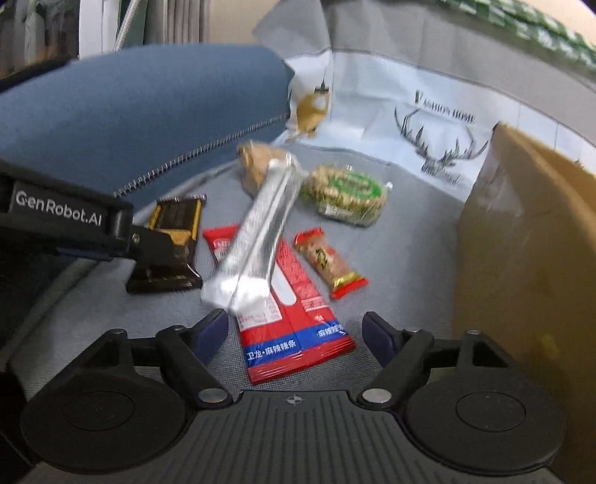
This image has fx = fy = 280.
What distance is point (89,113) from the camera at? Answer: ~15.2 cm
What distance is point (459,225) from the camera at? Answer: ~27.6 cm
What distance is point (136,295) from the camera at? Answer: ~17.2 cm
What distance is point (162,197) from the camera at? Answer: ~26.0 cm
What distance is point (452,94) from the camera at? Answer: ~39.7 cm
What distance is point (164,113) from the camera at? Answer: ~22.2 cm
